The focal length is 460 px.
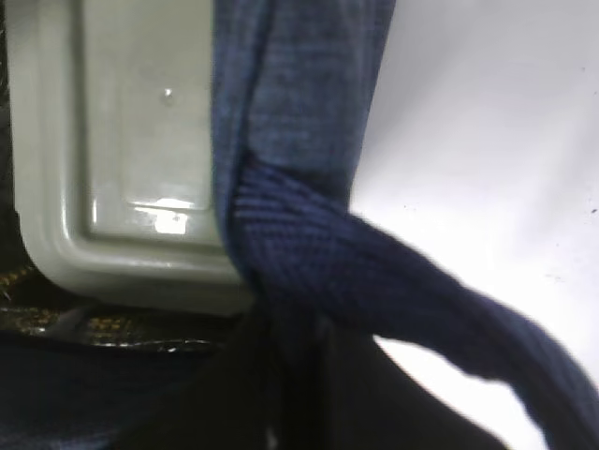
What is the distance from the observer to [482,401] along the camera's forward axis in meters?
0.240

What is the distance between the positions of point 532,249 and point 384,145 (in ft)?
0.279

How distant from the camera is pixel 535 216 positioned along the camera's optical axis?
21.5cm

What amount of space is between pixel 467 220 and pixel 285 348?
163mm

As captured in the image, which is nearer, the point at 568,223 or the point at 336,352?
the point at 336,352

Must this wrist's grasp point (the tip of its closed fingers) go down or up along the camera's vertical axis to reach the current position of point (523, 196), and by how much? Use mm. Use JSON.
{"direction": "up", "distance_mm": 31}

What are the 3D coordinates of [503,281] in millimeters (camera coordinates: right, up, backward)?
(98, -36, -225)

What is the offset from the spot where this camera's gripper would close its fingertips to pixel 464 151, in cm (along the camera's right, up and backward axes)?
(7.8, 5.2, -9.7)

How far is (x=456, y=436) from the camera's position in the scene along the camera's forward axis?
57 millimetres

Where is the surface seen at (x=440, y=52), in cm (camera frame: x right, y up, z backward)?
(6.4, 7.2, -21.3)

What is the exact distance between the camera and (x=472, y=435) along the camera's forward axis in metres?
0.058

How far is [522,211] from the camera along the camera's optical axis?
0.709ft

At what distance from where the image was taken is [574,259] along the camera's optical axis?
0.214 metres

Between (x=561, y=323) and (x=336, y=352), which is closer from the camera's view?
(x=336, y=352)

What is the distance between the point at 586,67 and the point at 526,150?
41 millimetres

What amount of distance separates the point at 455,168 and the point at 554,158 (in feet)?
0.138

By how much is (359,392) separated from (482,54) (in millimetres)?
184

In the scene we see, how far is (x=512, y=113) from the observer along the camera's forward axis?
0.686ft

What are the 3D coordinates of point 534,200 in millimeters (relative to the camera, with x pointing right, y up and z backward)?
(108, 4, -213)

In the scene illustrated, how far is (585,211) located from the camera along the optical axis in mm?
208

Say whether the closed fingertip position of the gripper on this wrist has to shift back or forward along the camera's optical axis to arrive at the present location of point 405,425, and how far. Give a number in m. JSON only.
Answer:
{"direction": "back", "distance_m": 0.061}

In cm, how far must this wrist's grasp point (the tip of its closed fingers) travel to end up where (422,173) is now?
12.8

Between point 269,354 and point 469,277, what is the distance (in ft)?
0.570

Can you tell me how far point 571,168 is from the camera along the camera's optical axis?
207 millimetres
